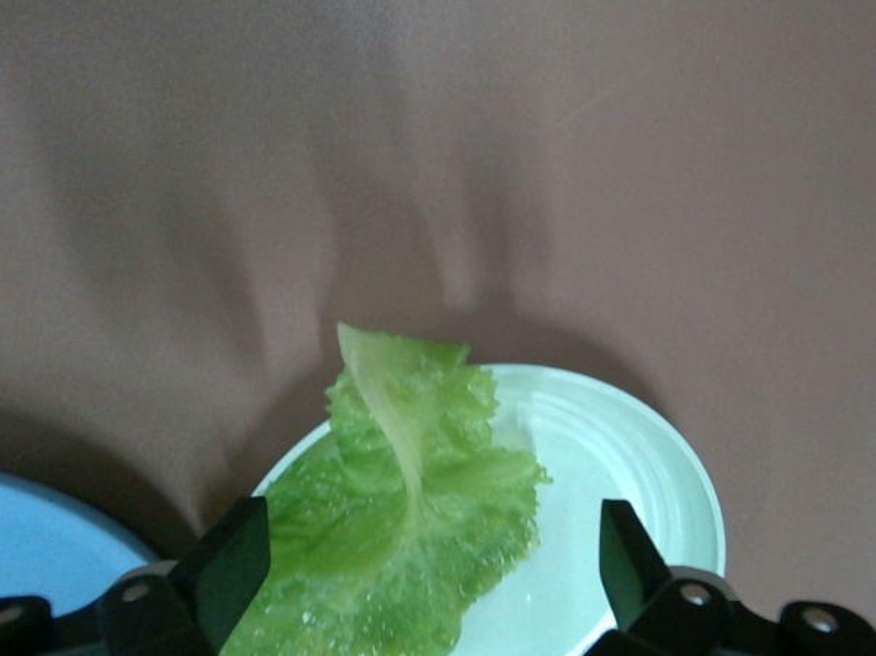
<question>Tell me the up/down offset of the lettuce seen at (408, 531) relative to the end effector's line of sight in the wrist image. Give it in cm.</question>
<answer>down 1.2</answer>
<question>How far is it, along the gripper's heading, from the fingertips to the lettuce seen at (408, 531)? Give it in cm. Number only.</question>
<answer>2.5</answer>
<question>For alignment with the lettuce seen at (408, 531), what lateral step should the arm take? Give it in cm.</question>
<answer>left 1.0</answer>
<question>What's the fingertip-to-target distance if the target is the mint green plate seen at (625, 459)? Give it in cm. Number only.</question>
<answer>9.9</answer>
